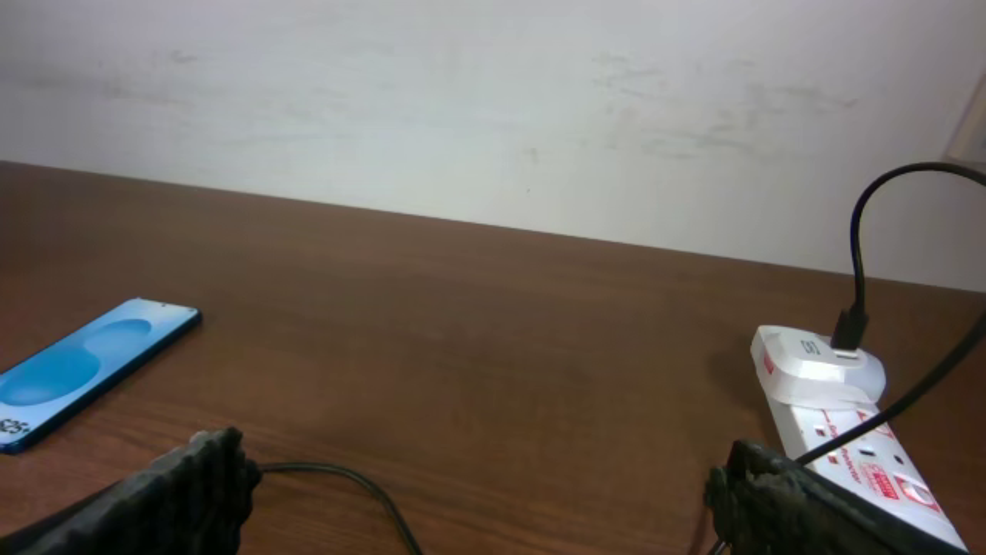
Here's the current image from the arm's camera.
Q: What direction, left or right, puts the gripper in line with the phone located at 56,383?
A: left
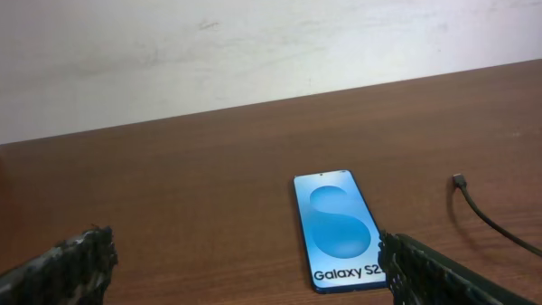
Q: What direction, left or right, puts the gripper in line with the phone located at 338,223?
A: right
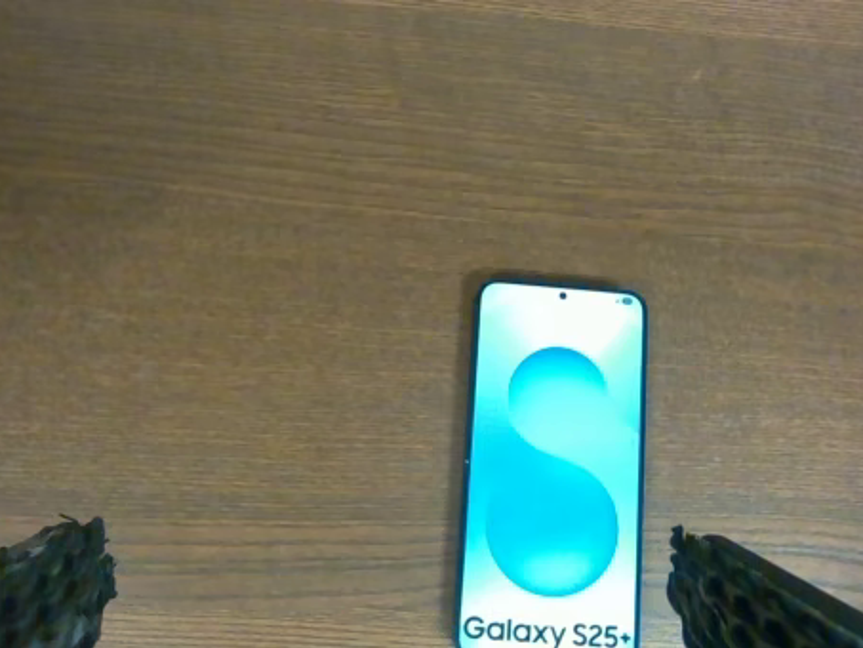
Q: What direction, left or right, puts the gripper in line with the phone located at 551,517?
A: right
